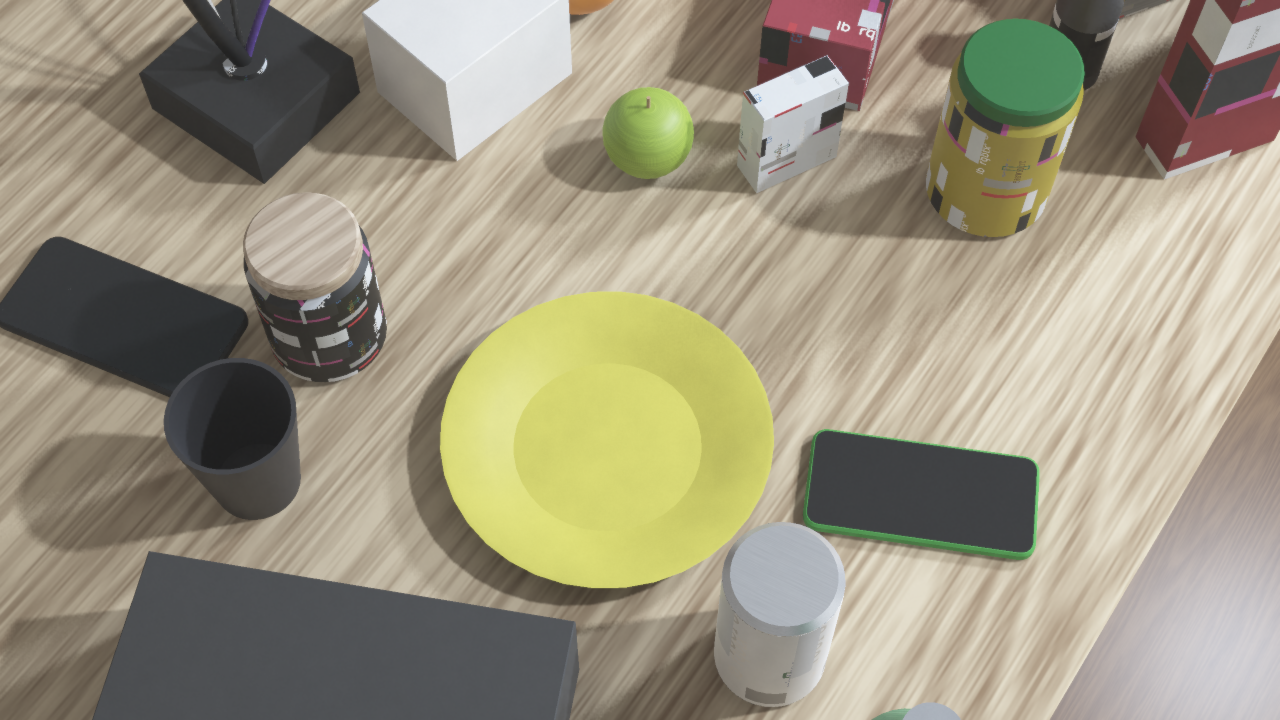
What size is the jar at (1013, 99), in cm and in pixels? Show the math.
True size ≈ 14.9 cm
Endpoints: (979, 235), (1033, 21)
Size in pixels = sqrt((1033 - 979)^2 + (235 - 21)^2) = 221 px
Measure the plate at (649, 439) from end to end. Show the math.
True size ≈ 20.6 cm
Endpoints: (440, 439), (773, 439)
Size in pixels = 773 - 440 = 333 px
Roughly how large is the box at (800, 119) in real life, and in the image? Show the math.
True size ≈ 7.9 cm
Endpoints: (738, 148), (845, 99)
Size in pixels = sqrt((845 - 738)^2 + (148 - 99)^2) = 118 px
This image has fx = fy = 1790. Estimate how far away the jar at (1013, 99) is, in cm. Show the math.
Distance from the camera = focal length * true size / size in pixels = 1790 * 14.9 / 221 = 120.7 cm
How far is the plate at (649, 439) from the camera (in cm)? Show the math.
Distance from the camera = focal length * true size / size in pixels = 1790 * 20.6 / 333 = 110.7 cm
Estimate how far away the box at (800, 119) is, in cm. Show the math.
Distance from the camera = focal length * true size / size in pixels = 1790 * 7.9 / 118 = 119.8 cm
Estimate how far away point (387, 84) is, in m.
1.244
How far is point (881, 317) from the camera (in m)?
1.178
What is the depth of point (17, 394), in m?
1.148
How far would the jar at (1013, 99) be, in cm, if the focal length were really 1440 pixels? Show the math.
Distance from the camera = focal length * true size / size in pixels = 1440 * 14.9 / 221 = 97.1 cm
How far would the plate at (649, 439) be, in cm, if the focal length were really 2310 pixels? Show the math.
Distance from the camera = focal length * true size / size in pixels = 2310 * 20.6 / 333 = 142.9 cm
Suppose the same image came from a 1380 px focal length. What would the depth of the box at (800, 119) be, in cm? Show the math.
Distance from the camera = focal length * true size / size in pixels = 1380 * 7.9 / 118 = 92.4 cm
